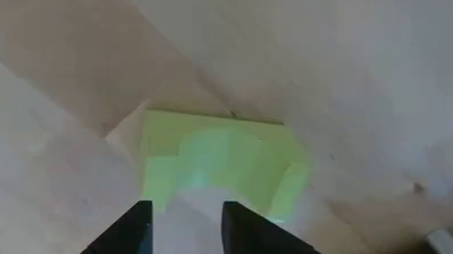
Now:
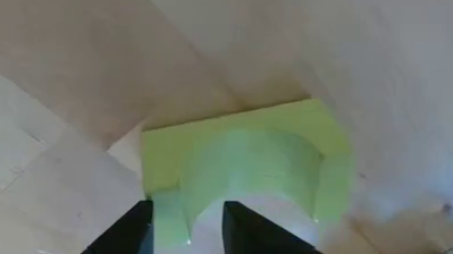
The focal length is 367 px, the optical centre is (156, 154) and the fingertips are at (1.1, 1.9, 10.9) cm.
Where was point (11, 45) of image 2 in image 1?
[22, 48]
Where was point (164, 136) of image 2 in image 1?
[161, 119]
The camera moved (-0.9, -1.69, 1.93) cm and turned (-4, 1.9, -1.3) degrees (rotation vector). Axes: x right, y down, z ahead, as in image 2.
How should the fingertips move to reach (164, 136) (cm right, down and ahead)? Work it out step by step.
Same point in image 1: (161, 119)
Lens distortion: small
Without the rotation = (161, 119) rotated by (4, -1.9, 1.3) degrees = (150, 93)
Disparity in y = 93 − 136 = -43 px
Pixels from centre = 93 − 154 = -61 px
Depth = (focal length × move down − pixels from centre × move ahead) / disparity = (367 × (-1.69) − (-61) × 1.93) / (-43) = (-620.23 − (-117.73)) / (-43) = -502.5 / (-43) = 11.7 cm
Right of the camera = (x − centre x) × depth / focal length = (164 − 156) × 11.7 / 367 = 0.3 cm
Down from the camera = (y − centre y) × depth / focal length = (136 − 154) × 11.7 / 367 = -0.6 cm
From the fingertips = (right, down, depth) − fingertips = (0.3, -0.6, 11.7) − (1.1, 1.9, 10.9) = (-0.8, -2.5, 0.8) cm
Between the fingers? no
